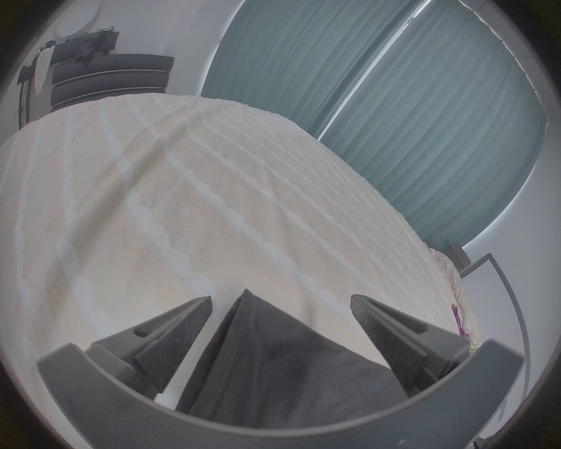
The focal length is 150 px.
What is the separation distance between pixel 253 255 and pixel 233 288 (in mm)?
41

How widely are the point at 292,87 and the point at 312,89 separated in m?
0.175

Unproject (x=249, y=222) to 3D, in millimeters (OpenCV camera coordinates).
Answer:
(-35, -2, 176)

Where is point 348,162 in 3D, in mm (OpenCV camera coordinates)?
(587, -533, 1179)

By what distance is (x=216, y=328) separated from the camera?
9.2 centimetres

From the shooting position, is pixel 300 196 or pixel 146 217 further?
pixel 300 196

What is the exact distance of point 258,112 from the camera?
0.629m

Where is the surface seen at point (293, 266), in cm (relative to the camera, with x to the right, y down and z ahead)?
(1.5, 4.7, 16.6)

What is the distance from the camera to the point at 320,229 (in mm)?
240

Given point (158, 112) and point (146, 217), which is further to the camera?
point (158, 112)

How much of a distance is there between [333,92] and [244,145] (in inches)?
47.47

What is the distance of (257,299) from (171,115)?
0.402m

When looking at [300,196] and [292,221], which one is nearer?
[292,221]

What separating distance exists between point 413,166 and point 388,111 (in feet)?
1.560

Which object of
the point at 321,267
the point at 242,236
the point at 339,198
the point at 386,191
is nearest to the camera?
the point at 242,236

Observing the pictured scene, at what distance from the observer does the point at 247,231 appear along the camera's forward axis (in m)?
0.165

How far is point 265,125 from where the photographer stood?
1.679ft

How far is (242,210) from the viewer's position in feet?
0.597

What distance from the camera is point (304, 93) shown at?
103.5 centimetres

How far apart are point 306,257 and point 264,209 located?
84 millimetres

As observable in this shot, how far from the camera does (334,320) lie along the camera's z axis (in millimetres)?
144

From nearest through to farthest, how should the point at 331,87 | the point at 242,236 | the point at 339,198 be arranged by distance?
the point at 242,236
the point at 339,198
the point at 331,87

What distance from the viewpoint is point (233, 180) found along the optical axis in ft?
0.692
